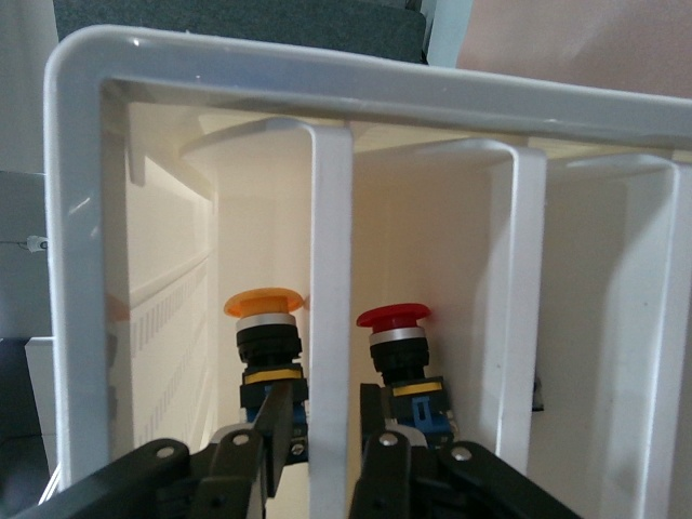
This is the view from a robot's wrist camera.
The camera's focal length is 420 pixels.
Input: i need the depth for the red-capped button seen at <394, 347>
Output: ~0.20 meters
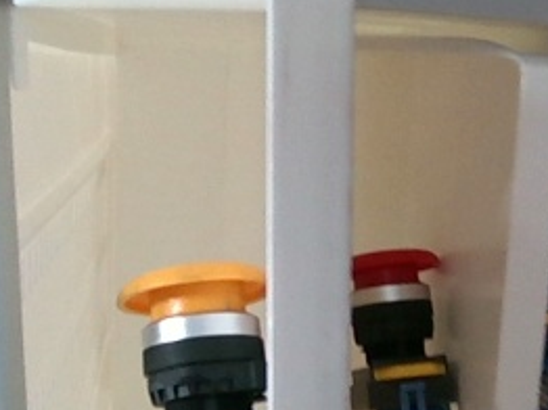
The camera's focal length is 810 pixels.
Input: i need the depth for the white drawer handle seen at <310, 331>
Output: ~0.12 meters
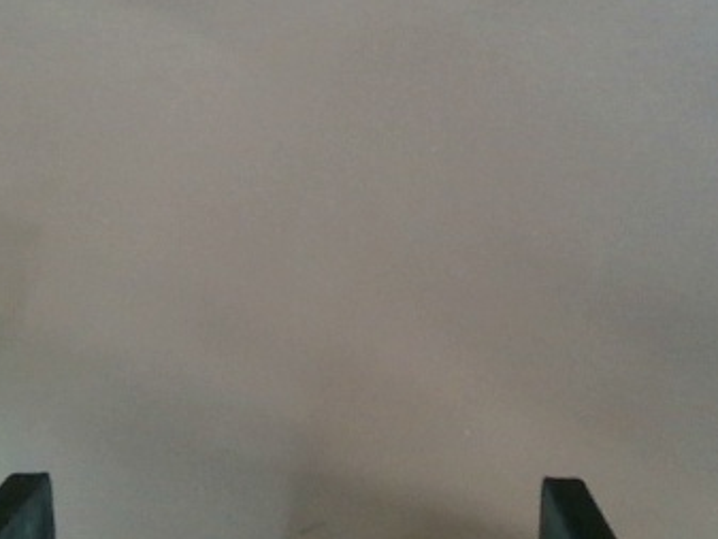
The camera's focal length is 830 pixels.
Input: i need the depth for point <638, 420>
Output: ~0.44 meters
